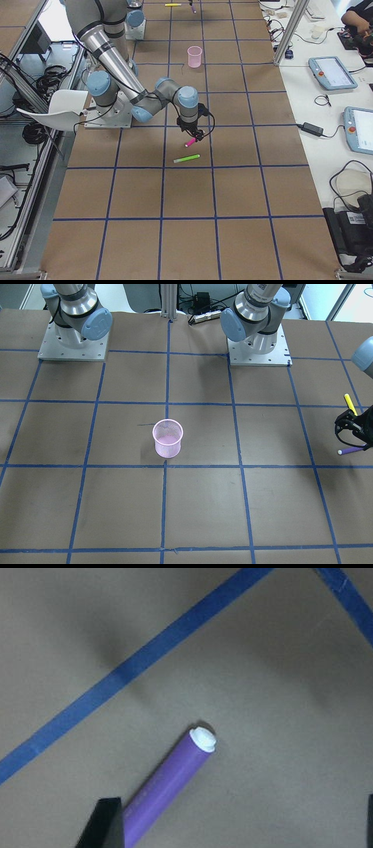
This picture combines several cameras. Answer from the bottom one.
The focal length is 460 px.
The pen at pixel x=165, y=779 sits 7.5 cm from the gripper's fingertips.
